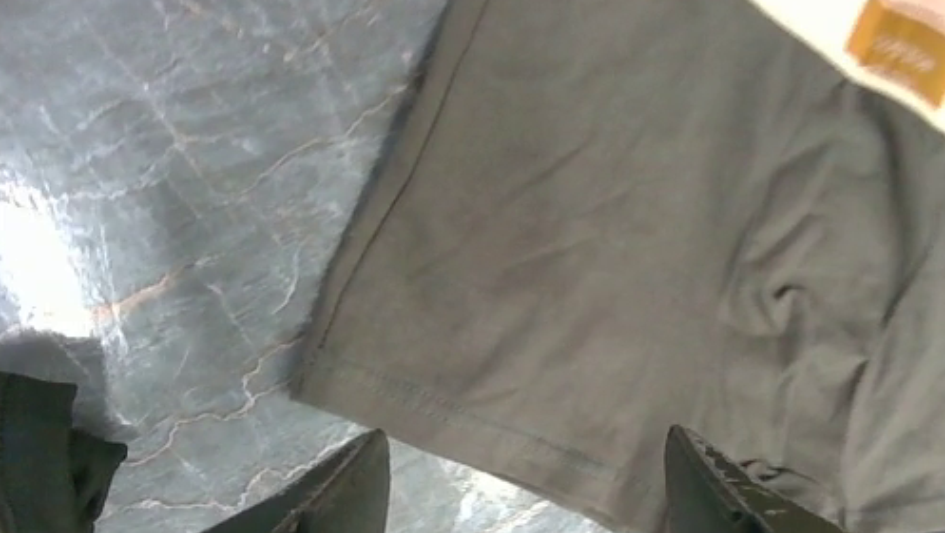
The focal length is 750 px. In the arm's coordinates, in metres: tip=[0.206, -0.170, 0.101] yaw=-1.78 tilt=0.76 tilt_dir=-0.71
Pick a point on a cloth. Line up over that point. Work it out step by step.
Cloth: at (723, 179)
Going straight down, the gripper lands at: (402, 353)
Error right in the image ≈ 0.120 m
Error up in the image ≈ 0.053 m
Image right, in the arm's axes = (cos(yaw), sin(yaw)) = (cos(-1.78), sin(-1.78)) = (-0.208, -0.978)
Image up, in the arm's axes = (-sin(yaw), cos(yaw)) = (0.978, -0.208)
Move = error right × image right + error up × image up = 0.120 × (-0.208, -0.978) + 0.053 × (0.978, -0.208) = (0.027, -0.128) m
Target = tip + move = (0.206, -0.170) + (0.027, -0.128) = (0.233, -0.298) m
Distance to move = √(0.027² + (-0.128)²) = 0.131 m
Lined up to begin with (within 0.02 m)? 0.131 ≥ 0.02, so no
